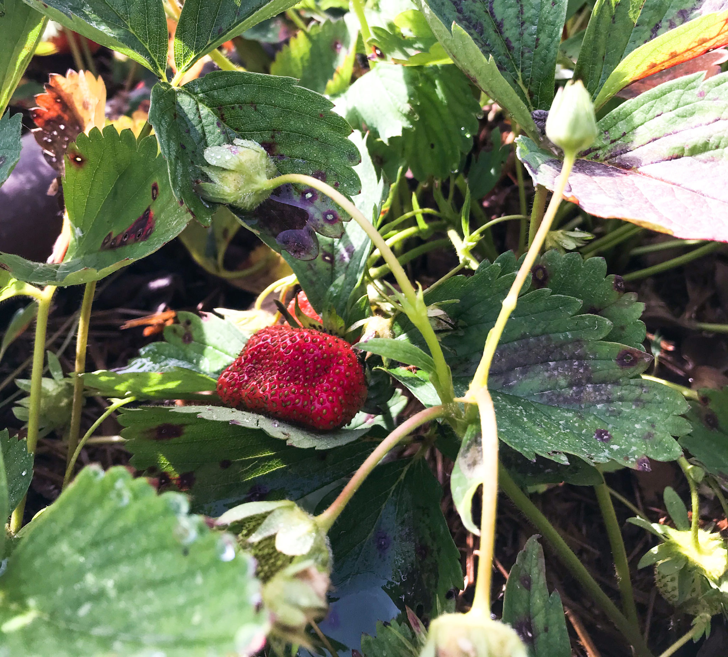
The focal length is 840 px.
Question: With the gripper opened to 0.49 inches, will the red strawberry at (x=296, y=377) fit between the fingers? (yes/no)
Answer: No.

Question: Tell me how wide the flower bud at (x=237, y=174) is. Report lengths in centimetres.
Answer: Roughly 1.4 centimetres.

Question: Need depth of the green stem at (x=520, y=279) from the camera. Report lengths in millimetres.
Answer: Roughly 129 millimetres.

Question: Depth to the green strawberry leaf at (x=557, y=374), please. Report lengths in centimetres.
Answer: Roughly 15.5 centimetres.

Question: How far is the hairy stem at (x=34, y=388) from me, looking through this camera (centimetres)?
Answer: Roughly 17.6 centimetres.

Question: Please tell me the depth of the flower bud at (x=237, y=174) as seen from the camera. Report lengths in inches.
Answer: Roughly 5.8 inches.

